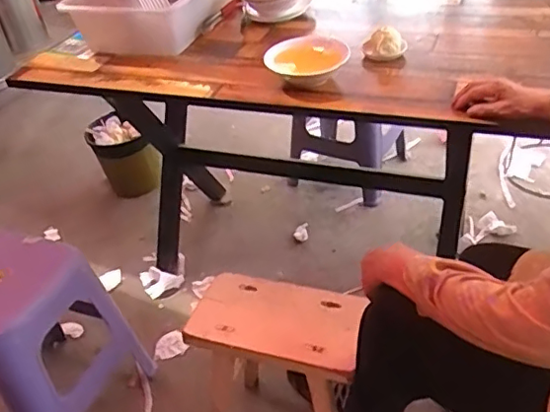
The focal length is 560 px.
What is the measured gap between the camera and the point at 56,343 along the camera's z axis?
128.9 cm

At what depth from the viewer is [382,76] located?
1.11 m

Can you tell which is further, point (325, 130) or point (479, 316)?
point (325, 130)

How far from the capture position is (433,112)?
1.01m

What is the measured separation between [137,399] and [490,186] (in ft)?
4.41

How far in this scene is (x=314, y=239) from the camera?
1.83 m

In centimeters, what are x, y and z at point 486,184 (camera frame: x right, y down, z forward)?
(74.4, -7.5, 196.5)

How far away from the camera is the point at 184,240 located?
80.63 inches

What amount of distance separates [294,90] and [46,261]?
25.56 inches

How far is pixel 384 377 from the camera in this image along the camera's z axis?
0.91 m

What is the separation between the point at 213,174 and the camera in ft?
6.55

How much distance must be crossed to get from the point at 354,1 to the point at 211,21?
378mm

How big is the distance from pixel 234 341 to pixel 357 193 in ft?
3.30

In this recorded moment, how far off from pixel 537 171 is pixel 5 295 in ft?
5.65

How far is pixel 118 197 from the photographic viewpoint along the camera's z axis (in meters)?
2.26

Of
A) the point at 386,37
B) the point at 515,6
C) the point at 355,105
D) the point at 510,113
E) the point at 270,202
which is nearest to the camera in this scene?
the point at 510,113

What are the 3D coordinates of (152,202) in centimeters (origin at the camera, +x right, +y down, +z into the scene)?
(-49.0, -1.4, 225.1)

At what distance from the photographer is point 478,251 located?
1.05 m

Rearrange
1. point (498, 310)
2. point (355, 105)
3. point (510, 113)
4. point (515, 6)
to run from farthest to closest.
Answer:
point (515, 6) > point (355, 105) > point (510, 113) > point (498, 310)

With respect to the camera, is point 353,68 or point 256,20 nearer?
point 353,68

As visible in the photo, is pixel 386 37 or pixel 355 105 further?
pixel 386 37

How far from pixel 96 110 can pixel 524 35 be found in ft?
5.61

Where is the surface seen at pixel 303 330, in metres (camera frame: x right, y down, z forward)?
(0.054, 0.236, 1.070)
